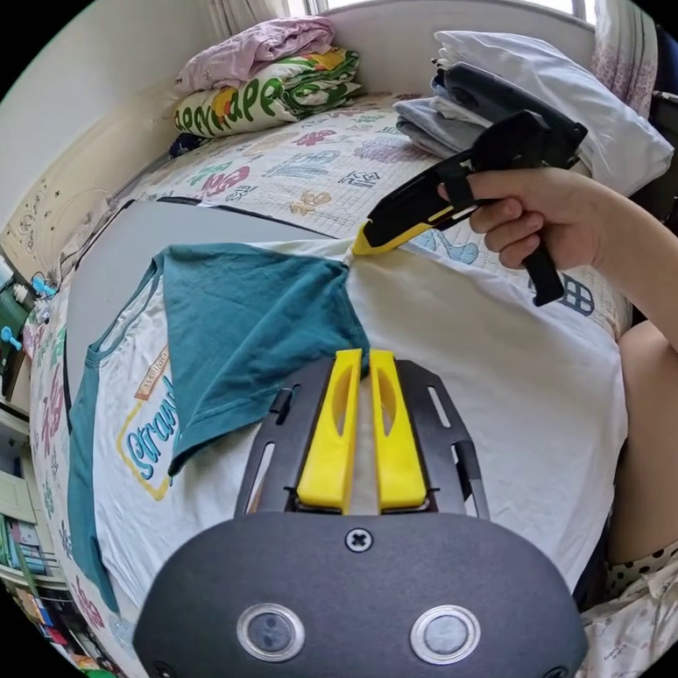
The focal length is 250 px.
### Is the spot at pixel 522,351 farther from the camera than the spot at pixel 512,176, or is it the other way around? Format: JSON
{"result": "spot at pixel 522,351"}

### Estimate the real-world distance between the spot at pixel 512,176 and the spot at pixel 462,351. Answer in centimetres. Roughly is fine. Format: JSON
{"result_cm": 16}

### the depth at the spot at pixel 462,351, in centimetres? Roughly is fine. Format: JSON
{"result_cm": 21}

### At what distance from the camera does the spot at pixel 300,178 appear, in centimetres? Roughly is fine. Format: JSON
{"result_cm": 50}

